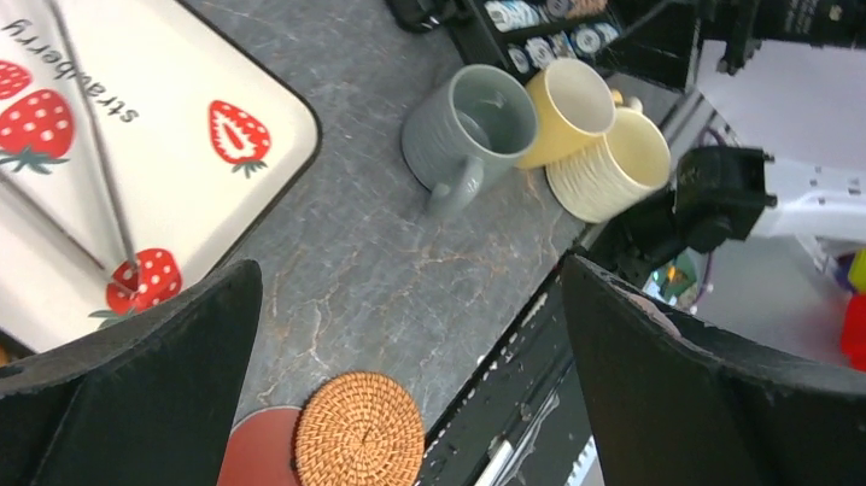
Measured side to side, is the grey-green mug larger than 300 mm?
A. No
B. Yes
A
The brown wooden coaster at pixel x=360, y=446 is how far from the grey-green mug at pixel x=455, y=169?
A. 228 mm
B. 136 mm
A
Depth to the brown wooden coaster at pixel x=360, y=446, please.
A. 184 mm
B. 373 mm
C. 45 mm
D. 91 mm
B
